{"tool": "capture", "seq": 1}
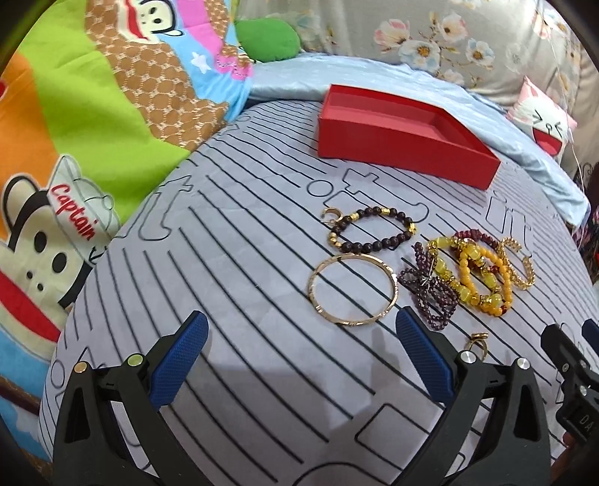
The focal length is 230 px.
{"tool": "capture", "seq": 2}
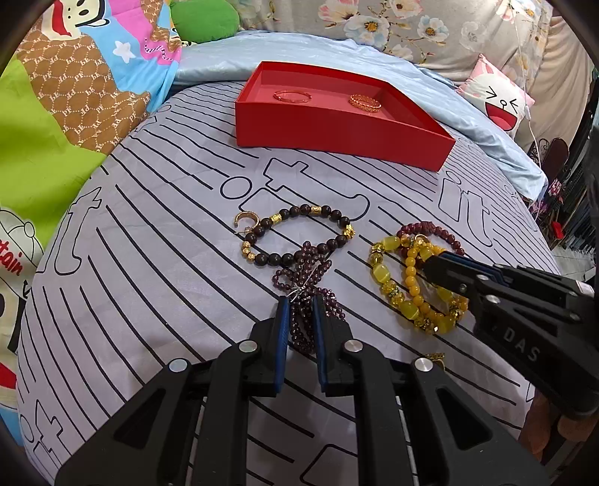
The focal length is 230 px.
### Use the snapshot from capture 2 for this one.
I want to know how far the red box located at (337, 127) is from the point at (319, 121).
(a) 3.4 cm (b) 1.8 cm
(b)

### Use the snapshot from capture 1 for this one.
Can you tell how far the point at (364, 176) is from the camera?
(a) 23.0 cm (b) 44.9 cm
(a)

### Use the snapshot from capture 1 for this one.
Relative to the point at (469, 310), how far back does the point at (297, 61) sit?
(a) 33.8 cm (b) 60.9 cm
(b)

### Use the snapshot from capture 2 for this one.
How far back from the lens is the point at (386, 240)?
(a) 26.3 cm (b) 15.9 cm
(b)

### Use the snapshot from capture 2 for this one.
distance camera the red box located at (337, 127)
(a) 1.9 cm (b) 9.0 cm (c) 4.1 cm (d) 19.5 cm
(d)

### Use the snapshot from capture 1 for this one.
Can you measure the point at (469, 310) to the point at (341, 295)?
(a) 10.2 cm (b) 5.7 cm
(a)

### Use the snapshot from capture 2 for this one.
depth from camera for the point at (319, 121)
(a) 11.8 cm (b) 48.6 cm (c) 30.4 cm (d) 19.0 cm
(d)

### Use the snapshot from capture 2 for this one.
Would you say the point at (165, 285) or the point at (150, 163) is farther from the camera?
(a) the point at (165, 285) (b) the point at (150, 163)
(b)

